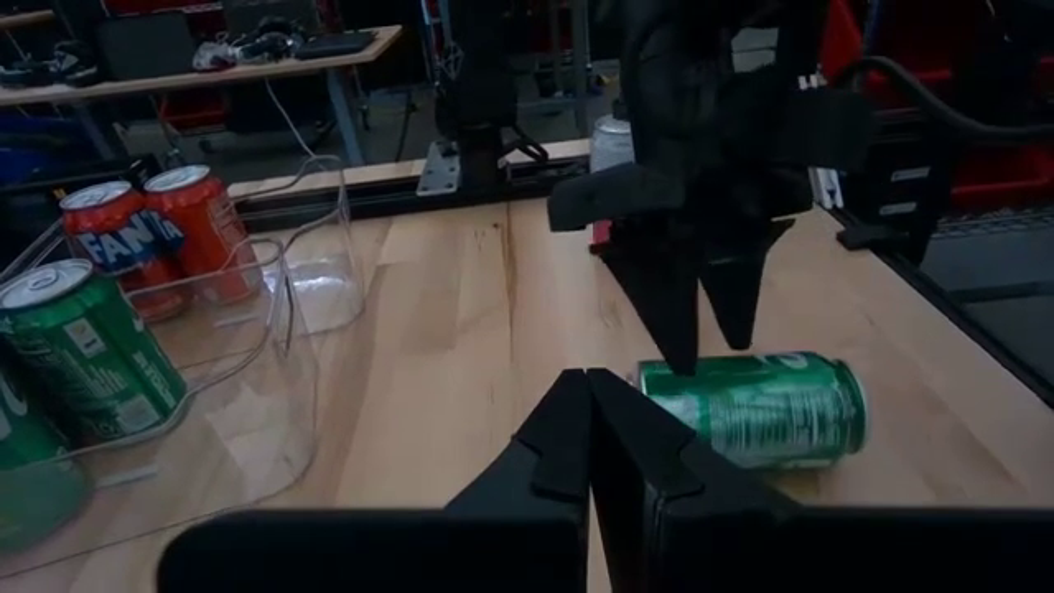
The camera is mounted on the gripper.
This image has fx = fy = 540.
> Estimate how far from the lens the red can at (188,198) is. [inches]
18.6 inches
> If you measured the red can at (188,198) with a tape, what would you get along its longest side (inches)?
5.2 inches
